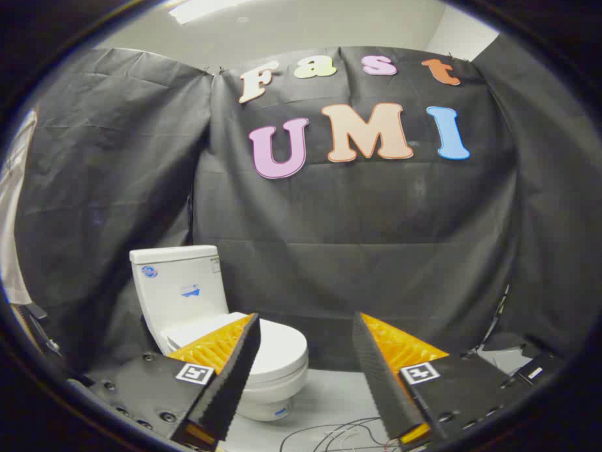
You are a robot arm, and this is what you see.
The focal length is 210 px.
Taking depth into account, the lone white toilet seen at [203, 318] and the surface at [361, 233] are 0.707 metres apart.
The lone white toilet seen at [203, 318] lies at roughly 0.655 metres from the camera.
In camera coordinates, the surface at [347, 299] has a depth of 0.823 metres.
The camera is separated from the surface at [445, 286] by 0.702 metres.
